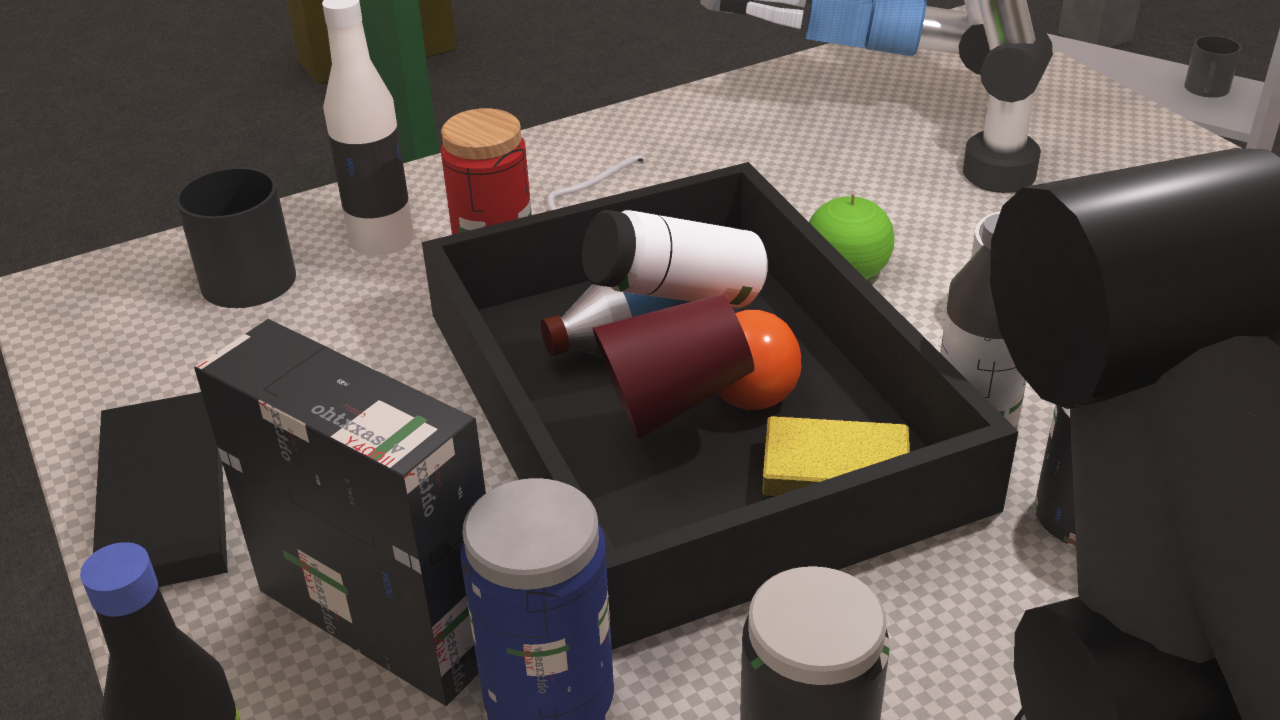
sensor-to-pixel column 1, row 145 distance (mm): 3014
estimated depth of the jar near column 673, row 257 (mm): 983
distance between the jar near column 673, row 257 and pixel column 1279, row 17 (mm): 2950
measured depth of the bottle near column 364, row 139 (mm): 1154
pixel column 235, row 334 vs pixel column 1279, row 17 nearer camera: pixel column 235, row 334
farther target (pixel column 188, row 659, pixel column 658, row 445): pixel column 658, row 445
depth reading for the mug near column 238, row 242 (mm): 1129
